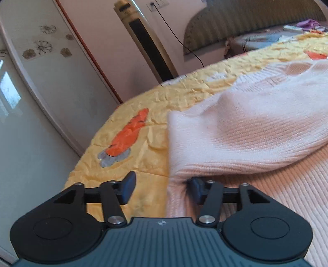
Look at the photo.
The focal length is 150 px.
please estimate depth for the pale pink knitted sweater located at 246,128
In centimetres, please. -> 15.9 centimetres
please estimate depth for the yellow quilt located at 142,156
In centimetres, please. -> 25.9 centimetres
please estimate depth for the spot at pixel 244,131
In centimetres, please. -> 15.8 centimetres
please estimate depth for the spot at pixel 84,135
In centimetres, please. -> 82.7 centimetres
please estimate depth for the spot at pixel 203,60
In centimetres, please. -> 115.8 centimetres
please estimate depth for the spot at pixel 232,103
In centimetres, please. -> 19.1 centimetres
